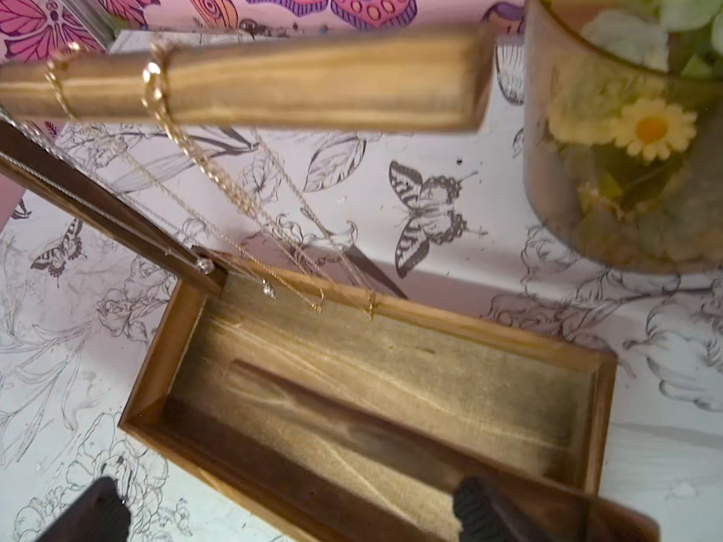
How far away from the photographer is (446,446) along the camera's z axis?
0.477 ft

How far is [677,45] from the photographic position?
0.191m

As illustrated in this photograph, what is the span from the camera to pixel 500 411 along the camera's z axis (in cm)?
28.0

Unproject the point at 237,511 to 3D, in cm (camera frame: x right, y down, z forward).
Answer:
(-9.2, 16.3, 29.8)

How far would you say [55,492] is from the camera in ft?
1.111

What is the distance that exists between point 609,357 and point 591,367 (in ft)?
0.045

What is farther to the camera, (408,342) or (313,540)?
(408,342)

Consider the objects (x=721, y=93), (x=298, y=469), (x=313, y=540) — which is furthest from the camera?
(x=298, y=469)

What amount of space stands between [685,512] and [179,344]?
0.336 metres

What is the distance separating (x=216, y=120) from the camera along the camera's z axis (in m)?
0.092

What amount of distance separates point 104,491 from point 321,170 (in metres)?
0.328

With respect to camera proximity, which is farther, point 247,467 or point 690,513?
point 247,467

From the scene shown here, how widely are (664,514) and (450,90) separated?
0.269 meters

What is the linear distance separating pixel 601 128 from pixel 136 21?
0.656m

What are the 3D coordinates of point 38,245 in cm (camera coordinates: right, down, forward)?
(-39.9, -2.9, 45.7)

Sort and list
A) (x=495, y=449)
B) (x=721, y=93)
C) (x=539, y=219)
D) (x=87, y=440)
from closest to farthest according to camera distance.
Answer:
1. (x=721, y=93)
2. (x=495, y=449)
3. (x=539, y=219)
4. (x=87, y=440)

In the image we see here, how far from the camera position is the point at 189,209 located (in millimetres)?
406

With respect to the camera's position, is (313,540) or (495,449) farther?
(495,449)

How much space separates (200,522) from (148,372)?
113 millimetres

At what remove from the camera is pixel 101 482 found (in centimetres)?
8.4

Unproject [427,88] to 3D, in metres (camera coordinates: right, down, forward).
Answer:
(0.010, -0.029, 0.073)

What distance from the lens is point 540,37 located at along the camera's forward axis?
7.47 inches

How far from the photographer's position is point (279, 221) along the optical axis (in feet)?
1.232
